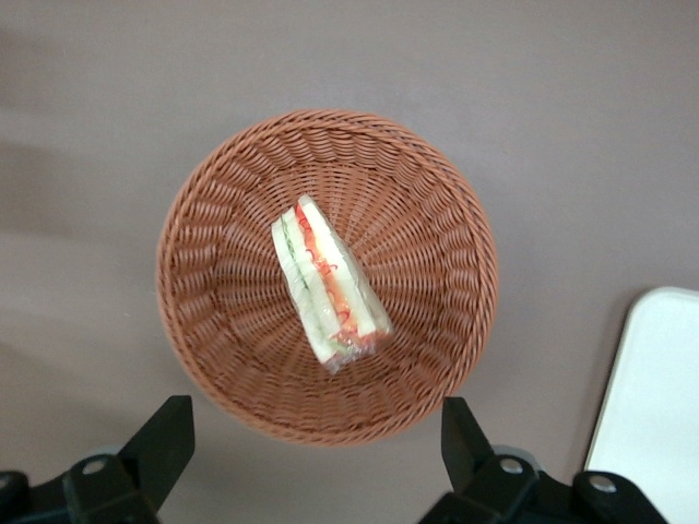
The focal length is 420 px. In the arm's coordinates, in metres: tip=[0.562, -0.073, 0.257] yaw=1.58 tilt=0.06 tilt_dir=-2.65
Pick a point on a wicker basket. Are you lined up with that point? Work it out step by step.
Wicker basket: at (401, 206)
Spot straight below the gripper: (339, 322)
Gap right in the picture ~ 0.052 m
Gap up in the picture ~ 0.083 m
Picture right, in the arm's axes = (cos(yaw), sin(yaw)) = (cos(1.58), sin(1.58)) = (-0.009, 1.000)
Picture up, in the arm's axes = (-sin(yaw), cos(yaw)) = (-1.000, -0.009)
Move = gap right * picture right + gap up * picture up = 0.052 * (-0.009, 1.000) + 0.083 * (-1.000, -0.009) = (-0.083, 0.051) m
New position = tip + move = (0.562, -0.073) + (-0.083, 0.051) = (0.479, -0.022) m
Length of the move = sqrt((-0.083)**2 + 0.051**2) = 0.097 m
Lined up (within 0.02 m)? 0.097 >= 0.02, so no
